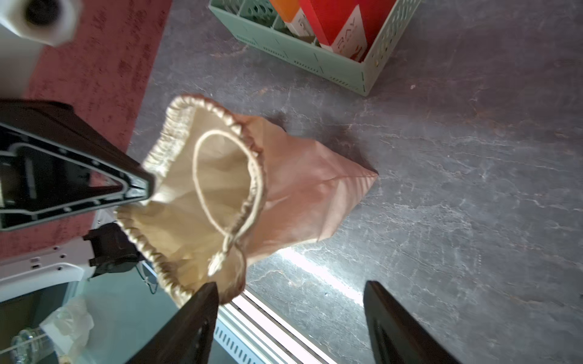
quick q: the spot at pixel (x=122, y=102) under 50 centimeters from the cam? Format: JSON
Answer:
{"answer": false}
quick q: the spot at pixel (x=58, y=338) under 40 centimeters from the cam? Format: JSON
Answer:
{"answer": false}
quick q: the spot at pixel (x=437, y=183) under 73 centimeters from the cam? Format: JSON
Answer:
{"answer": true}
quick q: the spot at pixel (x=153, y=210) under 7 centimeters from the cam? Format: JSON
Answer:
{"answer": false}
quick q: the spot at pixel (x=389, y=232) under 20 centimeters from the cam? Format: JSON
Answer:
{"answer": false}
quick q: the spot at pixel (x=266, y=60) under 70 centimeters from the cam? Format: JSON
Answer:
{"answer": true}
